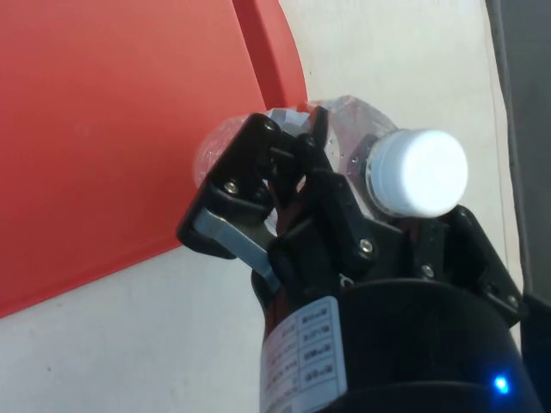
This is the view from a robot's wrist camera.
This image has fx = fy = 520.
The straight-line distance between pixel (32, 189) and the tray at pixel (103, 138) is 3.0 in.
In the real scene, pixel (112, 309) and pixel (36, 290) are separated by 2.7 in, point to point.
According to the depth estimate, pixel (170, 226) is 19.7 in from the camera.
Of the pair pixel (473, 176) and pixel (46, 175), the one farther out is pixel (473, 176).
